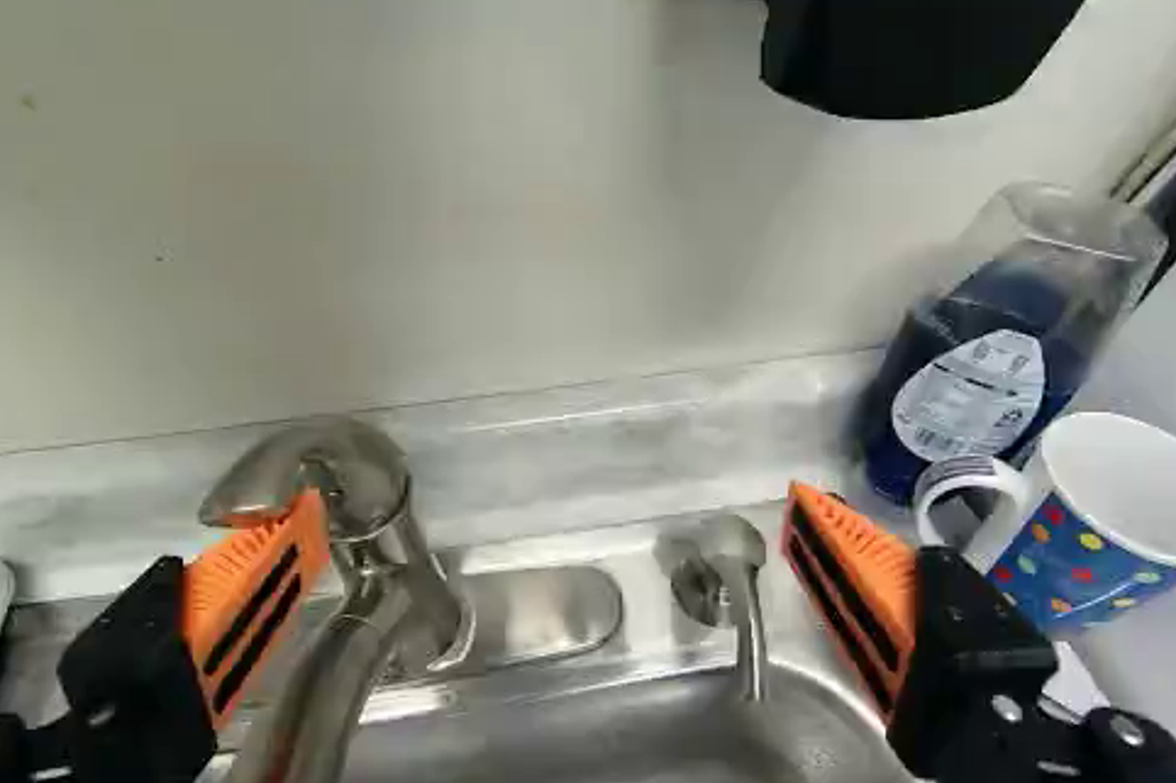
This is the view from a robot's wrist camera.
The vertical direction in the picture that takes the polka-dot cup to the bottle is up.
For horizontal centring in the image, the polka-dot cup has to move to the left.
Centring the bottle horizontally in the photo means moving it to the left.
